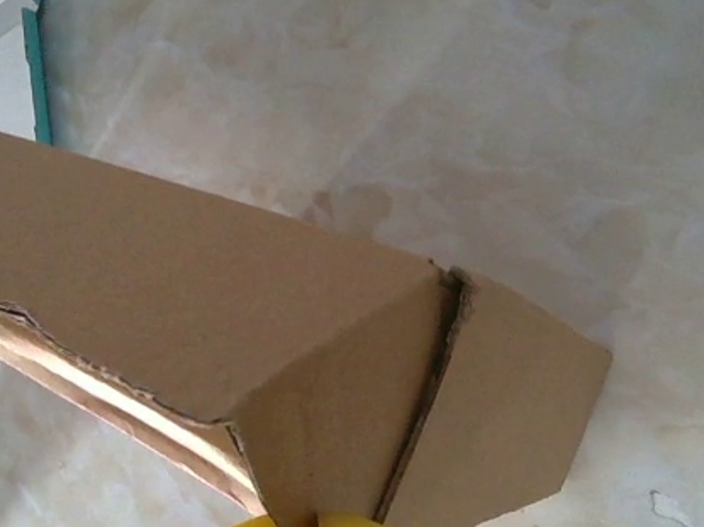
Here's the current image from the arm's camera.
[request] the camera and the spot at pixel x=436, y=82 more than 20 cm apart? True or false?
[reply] True
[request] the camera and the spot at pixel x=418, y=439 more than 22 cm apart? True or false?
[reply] False
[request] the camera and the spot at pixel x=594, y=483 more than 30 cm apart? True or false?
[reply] False
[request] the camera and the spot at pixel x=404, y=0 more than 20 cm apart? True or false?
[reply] True
